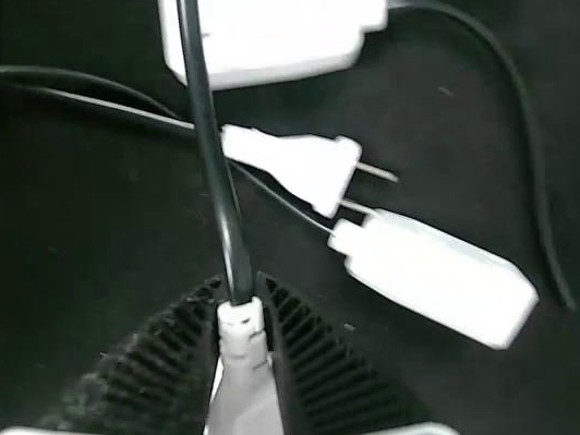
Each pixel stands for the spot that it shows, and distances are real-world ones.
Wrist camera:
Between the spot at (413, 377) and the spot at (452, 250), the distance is 7 centimetres.
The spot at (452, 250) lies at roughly 14 centimetres from the camera.
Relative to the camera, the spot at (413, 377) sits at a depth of 18 centimetres.
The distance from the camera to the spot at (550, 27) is 15 centimetres.
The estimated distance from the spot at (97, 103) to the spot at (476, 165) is 12 centimetres.
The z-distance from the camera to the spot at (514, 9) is 15 centimetres.
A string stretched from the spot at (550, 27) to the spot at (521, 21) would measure 1 centimetre.
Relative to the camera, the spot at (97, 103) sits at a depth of 15 centimetres.
